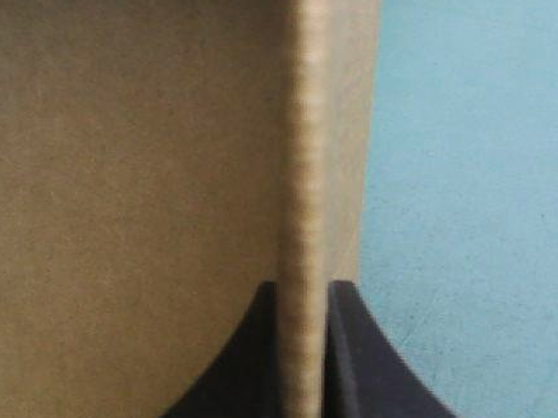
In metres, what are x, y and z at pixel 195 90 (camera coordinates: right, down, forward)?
(-0.022, -0.032, 0.166)

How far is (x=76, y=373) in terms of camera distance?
198 millimetres

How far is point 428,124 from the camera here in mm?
473

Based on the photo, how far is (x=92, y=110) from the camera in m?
0.171

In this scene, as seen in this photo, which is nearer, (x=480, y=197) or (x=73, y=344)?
(x=73, y=344)

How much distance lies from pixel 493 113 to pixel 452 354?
0.185 meters

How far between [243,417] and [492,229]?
0.390 m

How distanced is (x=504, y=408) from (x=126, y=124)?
0.321 meters

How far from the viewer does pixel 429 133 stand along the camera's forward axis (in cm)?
47.0

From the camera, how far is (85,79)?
169 mm

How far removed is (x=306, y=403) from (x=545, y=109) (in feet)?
1.466

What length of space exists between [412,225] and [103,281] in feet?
0.964

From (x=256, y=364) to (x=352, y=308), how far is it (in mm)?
24

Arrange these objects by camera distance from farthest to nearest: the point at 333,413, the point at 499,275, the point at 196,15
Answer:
the point at 499,275 > the point at 196,15 > the point at 333,413

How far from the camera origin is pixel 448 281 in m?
0.426

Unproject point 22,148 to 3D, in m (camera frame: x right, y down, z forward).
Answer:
(-0.071, -0.017, 0.178)

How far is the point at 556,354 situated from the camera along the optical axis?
0.404 m

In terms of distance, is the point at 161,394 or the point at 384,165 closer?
the point at 161,394

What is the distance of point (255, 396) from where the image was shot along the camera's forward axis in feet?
0.268

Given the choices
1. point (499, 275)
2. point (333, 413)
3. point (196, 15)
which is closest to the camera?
point (333, 413)

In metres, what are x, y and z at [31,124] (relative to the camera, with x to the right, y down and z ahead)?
(-0.068, -0.023, 0.175)

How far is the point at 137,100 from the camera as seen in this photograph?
169 millimetres

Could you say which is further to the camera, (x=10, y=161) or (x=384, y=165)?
(x=384, y=165)
